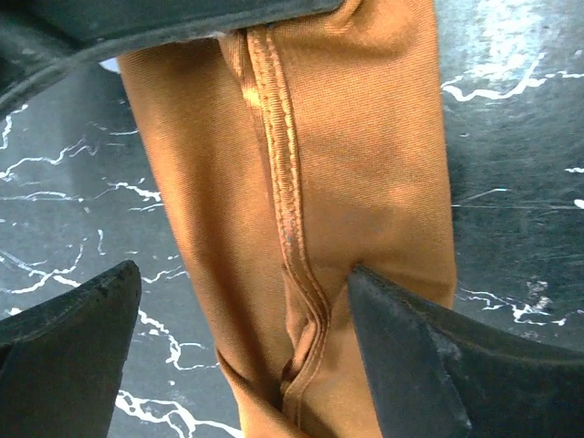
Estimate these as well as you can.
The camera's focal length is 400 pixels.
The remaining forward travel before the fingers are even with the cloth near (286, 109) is 1 inch.
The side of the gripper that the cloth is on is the right.
